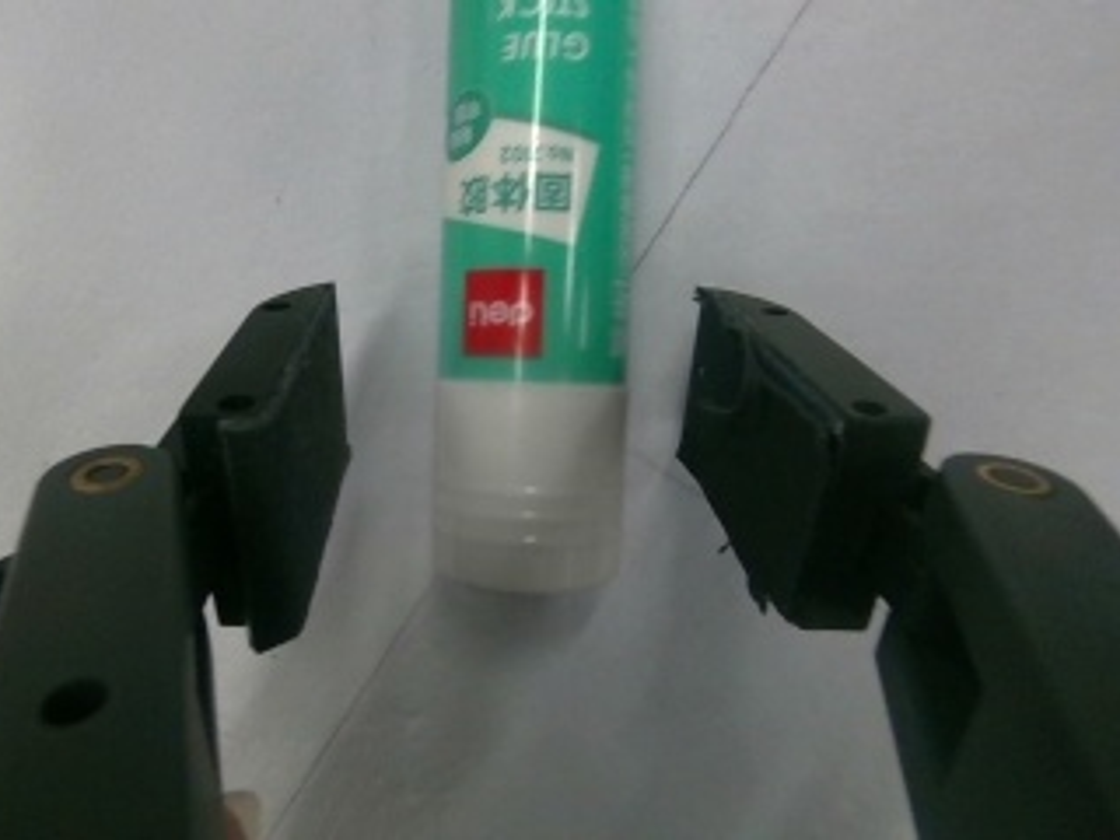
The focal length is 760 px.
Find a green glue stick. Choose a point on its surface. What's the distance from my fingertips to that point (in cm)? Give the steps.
Where the fingertips would meet: at (499, 387), depth ≈ 10.8 cm
Green glue stick: at (540, 117), depth ≈ 8.7 cm
Forward = object depth − fingertip depth = 8.7 − 10.8 = -2.1 cm
Right of the fingertips ≈ 0.4 cm
Down from the fingertips ≈ -3.0 cm
Total distance = √(forward² + right² + down²) = √((-2.1)² + 0.4² + (-3.0)²) = 3.7 cm
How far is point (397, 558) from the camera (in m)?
0.118
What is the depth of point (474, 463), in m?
0.093
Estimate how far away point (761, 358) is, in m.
0.083
